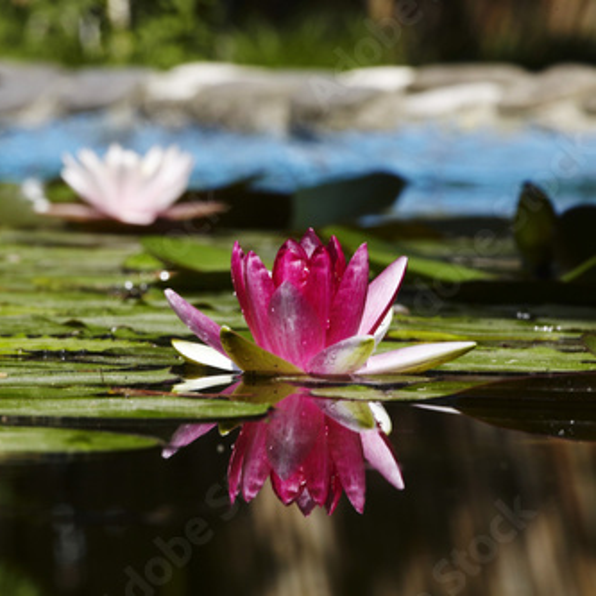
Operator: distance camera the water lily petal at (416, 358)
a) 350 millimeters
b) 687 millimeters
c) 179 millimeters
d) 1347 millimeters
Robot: b
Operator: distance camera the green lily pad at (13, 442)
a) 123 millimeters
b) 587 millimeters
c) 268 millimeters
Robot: b
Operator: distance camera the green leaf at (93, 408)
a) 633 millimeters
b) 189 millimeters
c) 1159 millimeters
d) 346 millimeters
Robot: a
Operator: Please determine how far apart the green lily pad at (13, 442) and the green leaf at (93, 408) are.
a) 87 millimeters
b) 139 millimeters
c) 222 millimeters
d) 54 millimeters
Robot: d
